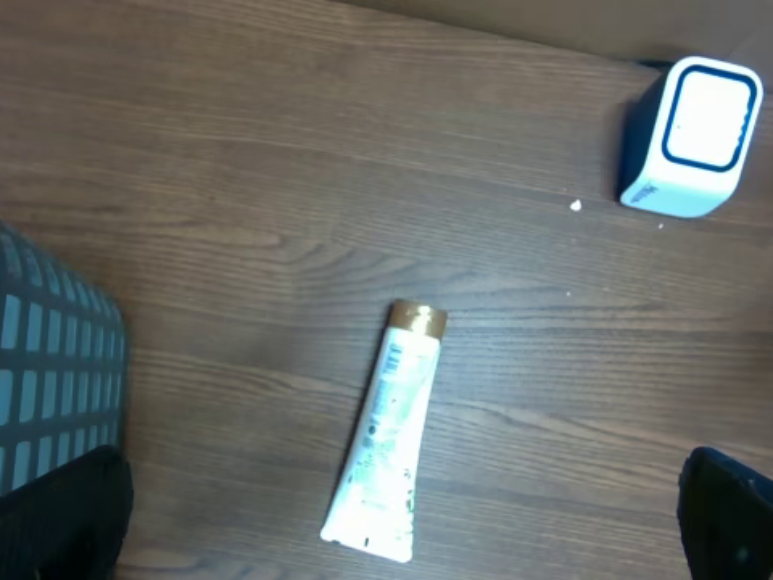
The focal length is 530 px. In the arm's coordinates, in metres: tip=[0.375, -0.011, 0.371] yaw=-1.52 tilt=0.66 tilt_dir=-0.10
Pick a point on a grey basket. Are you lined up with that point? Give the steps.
Grey basket: pixel (2, 332)
Spot straight below the gripper: (346, 410)
Offset right in the image ≈ -0.166 m
Offset up in the image ≈ 0.041 m
Image right, in the arm's axes = (cos(yaw), sin(yaw)) = (cos(-1.52), sin(-1.52)) = (0.051, -0.999)
Image up, in the arm's axes = (-sin(yaw), cos(yaw)) = (0.999, 0.051)
Move = offset right × image right + offset up × image up = -0.166 × (0.051, -0.999) + 0.041 × (0.999, 0.051) = (0.032, 0.168) m
Target = tip + move = (0.375, -0.011) + (0.032, 0.168) = (0.407, 0.157) m
Distance to move = √(0.032² + 0.168²) = 0.171 m
Lined up (within 0.02 m)? 0.171 ≥ 0.02, so no
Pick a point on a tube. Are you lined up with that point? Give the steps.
Tube: pixel (367, 524)
Spot straight below the gripper: (346, 410)
Offset right in the image ≈ 0.019 m
Offset up in the image ≈ -0.092 m
Image right, in the arm's axes = (cos(yaw), sin(yaw)) = (cos(-1.52), sin(-1.52)) = (0.051, -0.999)
Image up, in the arm's axes = (-sin(yaw), cos(yaw)) = (0.999, 0.051)
Move = offset right × image right + offset up × image up = 0.019 × (0.051, -0.999) + (-0.092) × (0.999, 0.051) = (-0.091, -0.024) m
Target = tip + move = (0.375, -0.011) + (-0.091, -0.024) = (0.284, -0.035) m
Distance to move = √((-0.091)² + (-0.024)²) = 0.094 m
Lined up (within 0.02 m)? 0.094 ≥ 0.02, so no
